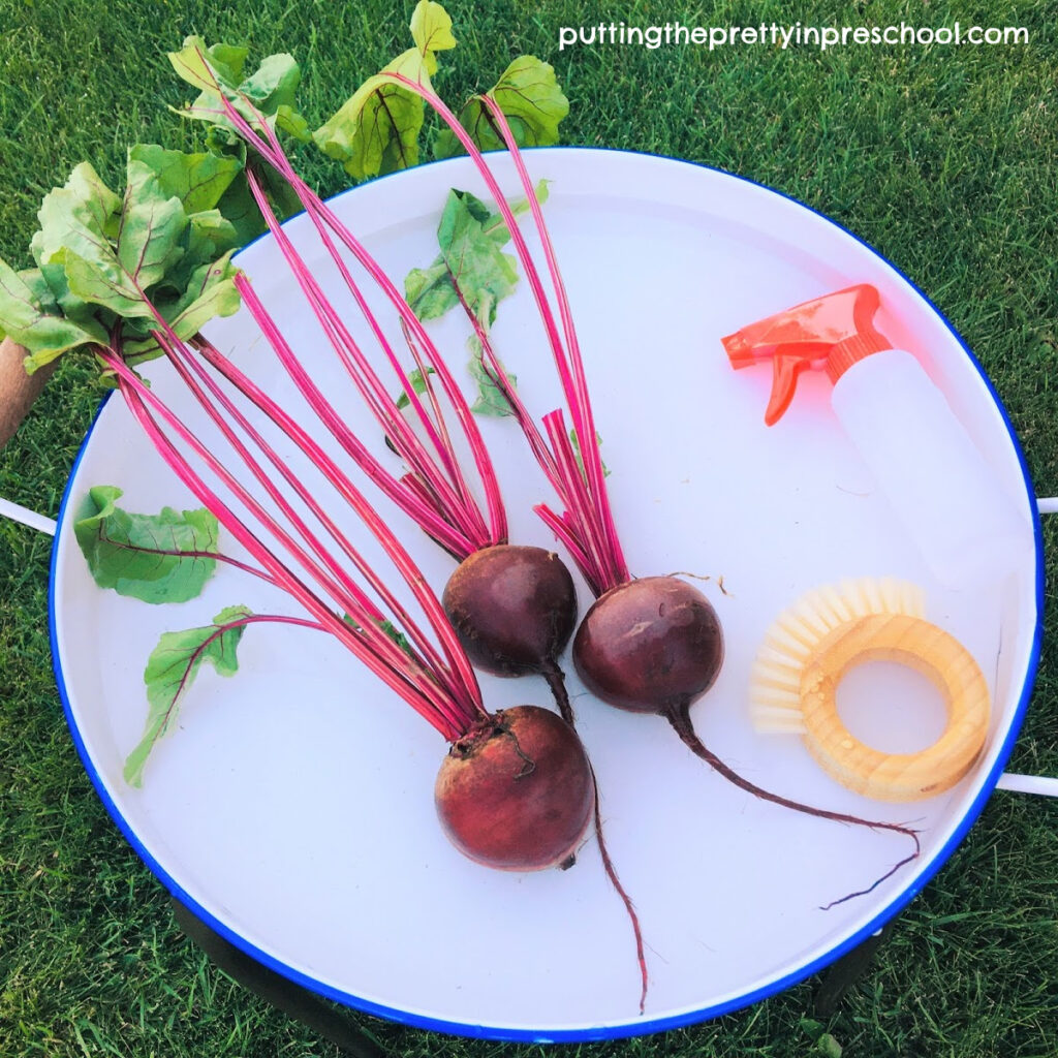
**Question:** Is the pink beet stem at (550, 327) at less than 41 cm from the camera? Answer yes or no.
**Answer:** no

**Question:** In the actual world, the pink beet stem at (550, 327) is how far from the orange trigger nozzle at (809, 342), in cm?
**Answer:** 13.4 cm

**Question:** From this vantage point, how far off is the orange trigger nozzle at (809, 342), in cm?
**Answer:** 79.4 cm

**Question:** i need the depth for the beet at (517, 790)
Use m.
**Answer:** 0.692 m

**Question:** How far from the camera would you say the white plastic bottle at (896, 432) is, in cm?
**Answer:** 77.0 cm

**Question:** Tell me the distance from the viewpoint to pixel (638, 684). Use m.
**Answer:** 0.719 m

